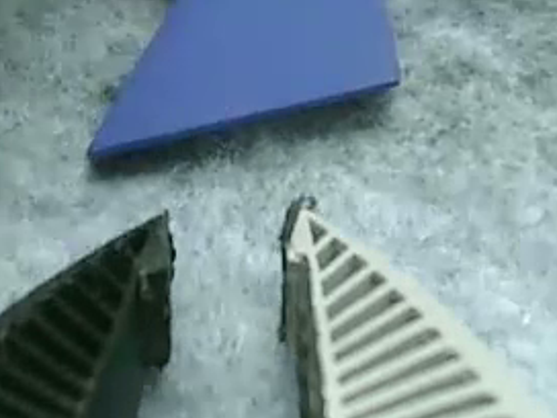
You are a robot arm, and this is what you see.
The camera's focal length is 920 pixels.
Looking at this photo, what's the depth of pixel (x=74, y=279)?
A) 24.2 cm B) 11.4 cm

B)

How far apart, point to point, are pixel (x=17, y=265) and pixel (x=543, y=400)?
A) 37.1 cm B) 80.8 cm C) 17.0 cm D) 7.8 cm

D)

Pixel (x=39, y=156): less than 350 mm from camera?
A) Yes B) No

A)

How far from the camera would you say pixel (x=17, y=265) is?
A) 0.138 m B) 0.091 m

A)

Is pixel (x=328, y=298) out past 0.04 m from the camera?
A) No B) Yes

B)

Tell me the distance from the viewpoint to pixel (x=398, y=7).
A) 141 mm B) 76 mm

A)

